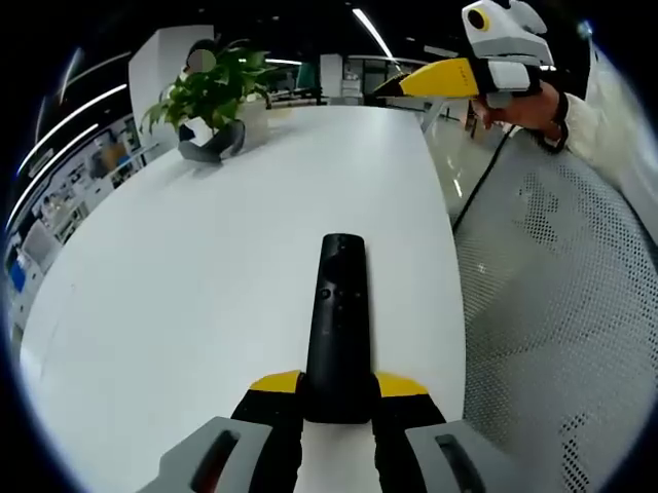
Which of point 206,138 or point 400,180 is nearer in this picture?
point 400,180

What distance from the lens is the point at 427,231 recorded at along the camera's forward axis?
219 millimetres

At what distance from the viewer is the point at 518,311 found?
134mm

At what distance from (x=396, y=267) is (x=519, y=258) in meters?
0.122

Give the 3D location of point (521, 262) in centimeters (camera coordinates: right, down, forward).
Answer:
(16.5, 0.0, 14.7)

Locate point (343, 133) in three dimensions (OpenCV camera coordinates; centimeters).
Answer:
(1.1, -33.1, 48.6)

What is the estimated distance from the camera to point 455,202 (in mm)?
254

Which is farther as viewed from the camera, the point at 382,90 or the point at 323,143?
the point at 323,143

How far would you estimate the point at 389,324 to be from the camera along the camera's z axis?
5.87 inches

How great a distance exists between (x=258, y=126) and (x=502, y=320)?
631 millimetres

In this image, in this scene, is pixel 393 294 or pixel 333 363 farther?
pixel 393 294

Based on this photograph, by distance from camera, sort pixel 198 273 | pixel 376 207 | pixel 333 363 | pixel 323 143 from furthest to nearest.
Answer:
pixel 323 143 → pixel 376 207 → pixel 198 273 → pixel 333 363

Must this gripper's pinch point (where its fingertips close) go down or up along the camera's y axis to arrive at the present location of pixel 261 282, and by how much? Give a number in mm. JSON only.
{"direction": "up", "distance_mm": 33}

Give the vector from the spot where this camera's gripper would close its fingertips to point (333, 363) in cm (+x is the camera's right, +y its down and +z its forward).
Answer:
(-0.1, 0.3, -1.8)

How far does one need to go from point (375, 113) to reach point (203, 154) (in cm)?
73.6

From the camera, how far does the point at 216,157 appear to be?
14.55 inches

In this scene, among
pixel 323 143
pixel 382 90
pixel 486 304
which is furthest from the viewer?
pixel 323 143

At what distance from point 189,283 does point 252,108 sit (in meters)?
0.476

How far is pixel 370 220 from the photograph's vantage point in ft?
0.754

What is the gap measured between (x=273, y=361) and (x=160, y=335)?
110 mm

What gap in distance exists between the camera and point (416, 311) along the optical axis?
0.155m

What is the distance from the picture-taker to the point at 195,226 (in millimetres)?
230

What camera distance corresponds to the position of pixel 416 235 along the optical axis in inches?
8.42

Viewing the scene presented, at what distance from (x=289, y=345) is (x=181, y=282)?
0.130 meters

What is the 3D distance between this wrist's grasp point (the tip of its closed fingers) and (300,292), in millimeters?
59

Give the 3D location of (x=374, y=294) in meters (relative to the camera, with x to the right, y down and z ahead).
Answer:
(0.027, 0.025, 0.167)

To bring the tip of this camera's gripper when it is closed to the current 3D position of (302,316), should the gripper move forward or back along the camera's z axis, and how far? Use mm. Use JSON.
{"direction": "forward", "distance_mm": 29}
